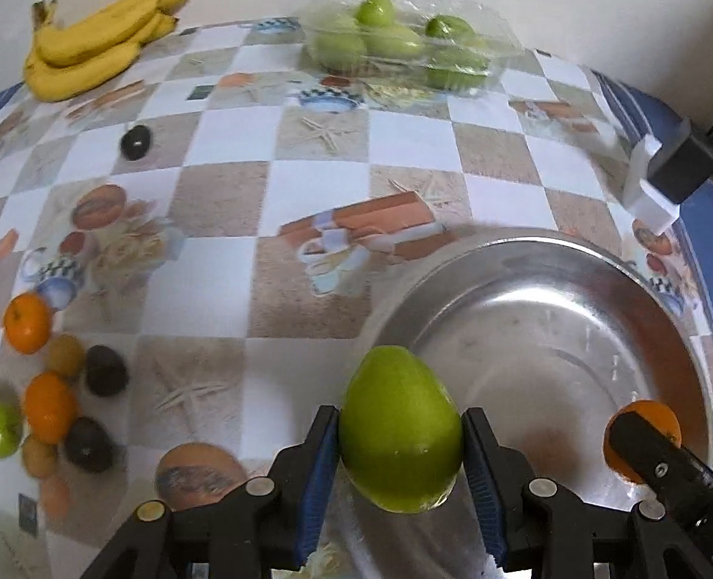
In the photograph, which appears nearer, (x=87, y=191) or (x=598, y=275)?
(x=598, y=275)

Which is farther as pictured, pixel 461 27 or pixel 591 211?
pixel 461 27

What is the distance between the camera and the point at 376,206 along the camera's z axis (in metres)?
0.230

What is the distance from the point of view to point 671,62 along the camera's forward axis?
1.053ft

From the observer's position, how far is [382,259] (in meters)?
0.214

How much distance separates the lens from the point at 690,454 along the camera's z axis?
0.271 feet

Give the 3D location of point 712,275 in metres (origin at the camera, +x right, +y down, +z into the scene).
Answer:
(0.337, -0.022, 0.238)

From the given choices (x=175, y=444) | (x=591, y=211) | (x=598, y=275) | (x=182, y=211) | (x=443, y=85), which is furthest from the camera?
(x=443, y=85)

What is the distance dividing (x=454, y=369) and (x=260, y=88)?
26.8 centimetres

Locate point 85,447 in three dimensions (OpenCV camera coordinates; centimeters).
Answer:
(-13.8, 7.4, 13.9)

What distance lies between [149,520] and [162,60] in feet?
1.380

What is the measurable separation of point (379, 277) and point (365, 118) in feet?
0.450

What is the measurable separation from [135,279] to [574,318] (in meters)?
0.269

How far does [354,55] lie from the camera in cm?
27.2

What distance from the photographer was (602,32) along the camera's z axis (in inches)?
12.67

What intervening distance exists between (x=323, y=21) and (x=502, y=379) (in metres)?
0.314

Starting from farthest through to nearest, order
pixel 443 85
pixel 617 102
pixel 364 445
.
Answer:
pixel 617 102 → pixel 443 85 → pixel 364 445

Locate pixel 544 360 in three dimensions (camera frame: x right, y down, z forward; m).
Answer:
(0.107, 0.040, 0.193)

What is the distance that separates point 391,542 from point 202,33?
1.630 feet

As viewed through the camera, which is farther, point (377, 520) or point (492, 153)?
point (492, 153)

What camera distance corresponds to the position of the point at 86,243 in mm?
209

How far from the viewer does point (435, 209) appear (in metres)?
0.233

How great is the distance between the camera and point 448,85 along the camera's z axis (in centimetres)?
28.4
